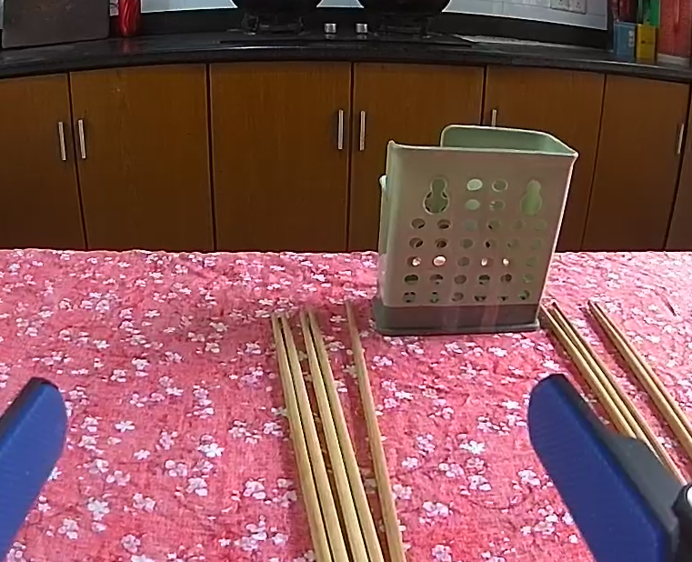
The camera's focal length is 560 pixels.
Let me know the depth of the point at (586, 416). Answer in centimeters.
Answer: 9.5 centimeters
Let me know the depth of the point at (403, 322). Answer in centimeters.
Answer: 41.9 centimeters
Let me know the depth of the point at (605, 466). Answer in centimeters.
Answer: 8.4 centimeters
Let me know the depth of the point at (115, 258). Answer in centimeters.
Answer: 50.7 centimeters
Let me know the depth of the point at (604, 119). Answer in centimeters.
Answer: 158.6 centimeters
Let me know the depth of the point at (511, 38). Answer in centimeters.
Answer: 198.7 centimeters
